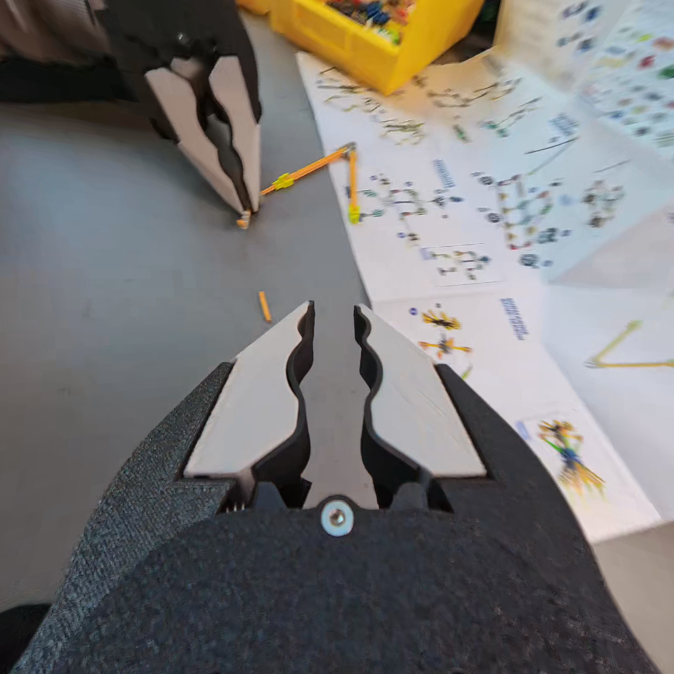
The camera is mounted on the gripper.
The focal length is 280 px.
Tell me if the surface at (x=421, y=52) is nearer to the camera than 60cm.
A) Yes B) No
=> A)
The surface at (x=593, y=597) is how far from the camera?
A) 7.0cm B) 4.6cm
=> B)
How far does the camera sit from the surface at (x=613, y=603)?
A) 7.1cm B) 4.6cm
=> B)
